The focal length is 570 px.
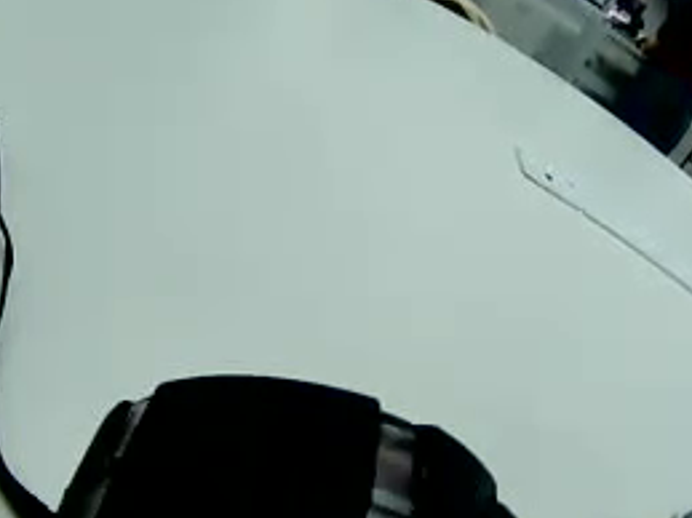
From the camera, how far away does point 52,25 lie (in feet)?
1.01

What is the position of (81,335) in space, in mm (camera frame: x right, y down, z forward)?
(-85, 24, 167)

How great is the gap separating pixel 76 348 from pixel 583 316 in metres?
0.29

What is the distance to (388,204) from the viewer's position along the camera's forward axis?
31.5cm

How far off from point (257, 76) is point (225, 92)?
46mm

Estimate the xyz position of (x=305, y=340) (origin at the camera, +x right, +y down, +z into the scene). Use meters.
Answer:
(-0.015, 0.031, 0.212)

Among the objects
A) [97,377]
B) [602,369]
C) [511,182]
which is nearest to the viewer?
[97,377]

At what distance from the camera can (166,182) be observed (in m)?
0.24

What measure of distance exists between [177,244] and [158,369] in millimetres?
62

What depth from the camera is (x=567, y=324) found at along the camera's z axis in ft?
1.03

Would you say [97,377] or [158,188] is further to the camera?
[158,188]

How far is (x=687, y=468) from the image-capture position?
0.894 feet

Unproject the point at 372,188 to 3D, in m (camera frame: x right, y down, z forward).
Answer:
(0.015, -0.040, 0.321)

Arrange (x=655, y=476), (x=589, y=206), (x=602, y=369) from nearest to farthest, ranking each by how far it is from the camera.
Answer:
1. (x=655, y=476)
2. (x=602, y=369)
3. (x=589, y=206)

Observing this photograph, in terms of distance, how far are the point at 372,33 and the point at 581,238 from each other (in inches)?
12.38

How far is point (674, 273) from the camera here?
0.49 metres

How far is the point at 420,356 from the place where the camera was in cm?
23.5

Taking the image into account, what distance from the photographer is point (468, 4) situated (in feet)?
3.29

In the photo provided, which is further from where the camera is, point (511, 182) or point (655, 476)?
point (511, 182)

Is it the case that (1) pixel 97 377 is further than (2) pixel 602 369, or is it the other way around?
(2) pixel 602 369

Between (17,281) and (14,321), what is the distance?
1.8 cm

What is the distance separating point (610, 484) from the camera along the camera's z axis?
0.23m

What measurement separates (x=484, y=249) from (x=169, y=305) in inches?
7.89
